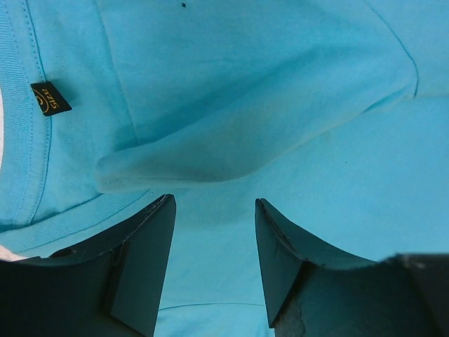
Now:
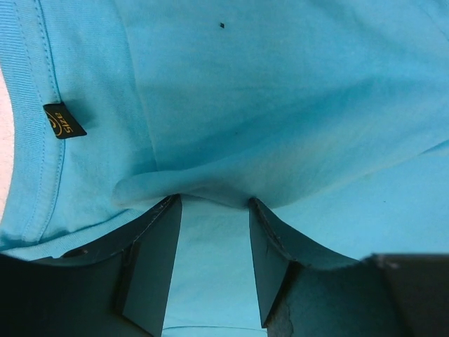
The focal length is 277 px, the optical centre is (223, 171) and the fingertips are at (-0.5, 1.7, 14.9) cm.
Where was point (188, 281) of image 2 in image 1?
[175, 255]
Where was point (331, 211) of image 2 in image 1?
[300, 175]
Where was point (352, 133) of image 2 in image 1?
[306, 96]
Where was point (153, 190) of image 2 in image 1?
[135, 161]
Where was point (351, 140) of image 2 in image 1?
[306, 102]
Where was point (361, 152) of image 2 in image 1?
[316, 111]
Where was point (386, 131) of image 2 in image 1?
[334, 90]
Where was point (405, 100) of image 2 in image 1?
[346, 63]
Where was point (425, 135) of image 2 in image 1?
[367, 92]
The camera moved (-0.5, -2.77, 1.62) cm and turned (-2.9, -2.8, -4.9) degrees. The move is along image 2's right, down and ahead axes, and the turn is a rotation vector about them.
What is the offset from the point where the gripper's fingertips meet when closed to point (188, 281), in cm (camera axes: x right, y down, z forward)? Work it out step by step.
Same point in image 1: (175, 255)
Lens distortion: small
With the camera's turn undone = (175, 255) rotated by (2.9, 2.8, 4.9) degrees = (183, 236)
Disparity in y = 236 − 281 = -45 px
Pixels from centre = 236 − 171 = 65 px
Depth = (focal length × move down − pixels from centre × move ahead) ÷ disparity = (277 × (-2.77) − 65 × 1.62) ÷ (-45) = (-767.29 − 105.3) ÷ (-45) = -872.59 ÷ (-45) = 19.4 cm
Right of the camera = (x − centre x) × depth ÷ focal length = (188 − 223) × 19.4 ÷ 277 = -2.5 cm
Down from the camera = (y − centre y) × depth ÷ focal length = (281 − 171) × 19.4 ÷ 277 = 7.7 cm
From the fingertips = (right, down, depth) − fingertips = (-2.5, 7.7, 19.4) − (-0.5, 1.7, 14.9) = (-2.0, 6.0, 4.5) cm
If I closed now, would that point be between the fingertips? no
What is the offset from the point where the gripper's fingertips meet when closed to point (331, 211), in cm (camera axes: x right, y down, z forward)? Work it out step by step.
Same point in image 1: (300, 175)
Lens distortion: small
With the camera's turn undone = (300, 175) rotated by (2.9, 2.8, 4.9) degrees = (315, 168)
Disparity in y = 168 − 211 = -43 px
Pixels from centre = 168 − 171 = -3 px
Depth = (focal length × move down − pixels from centre × move ahead) ÷ disparity = (277 × (-2.77) − (-3) × 1.62) ÷ (-43) = (-767.29 − (-4.86)) ÷ (-43) = -762.43 ÷ (-43) = 17.7 cm
Right of the camera = (x − centre x) × depth ÷ focal length = (331 − 223) × 17.7 ÷ 277 = 6.9 cm
Down from the camera = (y − centre y) × depth ÷ focal length = (211 − 171) × 17.7 ÷ 277 = 2.6 cm
From the fingertips = (right, down, depth) − fingertips = (6.9, 2.6, 17.7) − (-0.5, 1.7, 14.9) = (7.4, 0.9, 2.8) cm
If I closed now, would that point be between the fingertips? no
